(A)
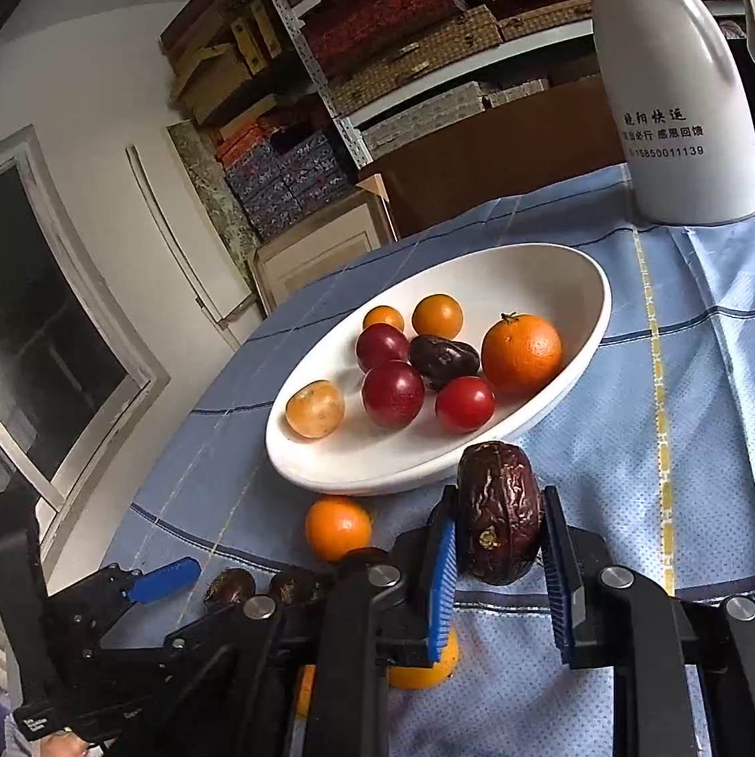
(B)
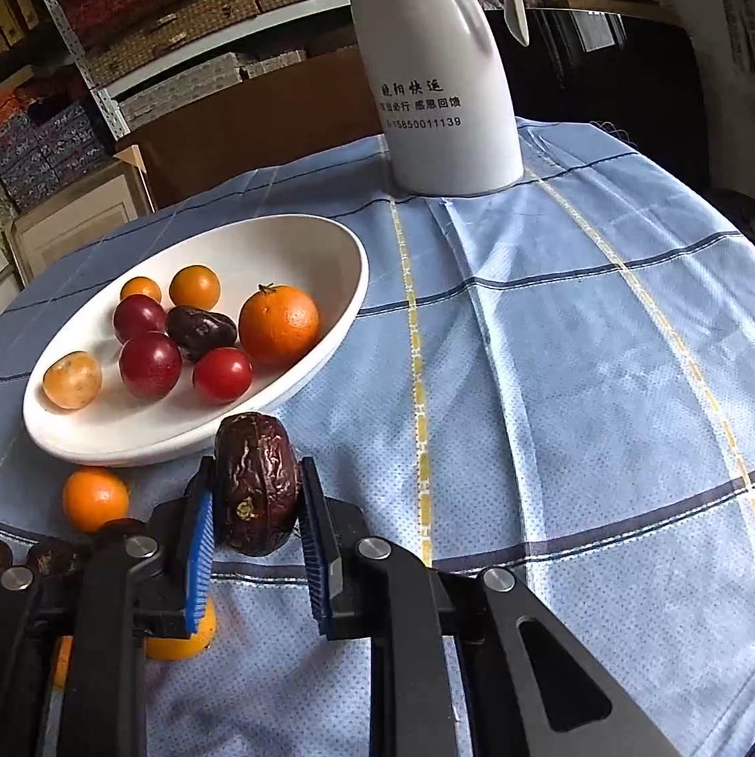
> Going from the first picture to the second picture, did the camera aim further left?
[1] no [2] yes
[1]
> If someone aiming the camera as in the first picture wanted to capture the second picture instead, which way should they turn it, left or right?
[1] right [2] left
[1]
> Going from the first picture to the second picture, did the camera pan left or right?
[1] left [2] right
[2]
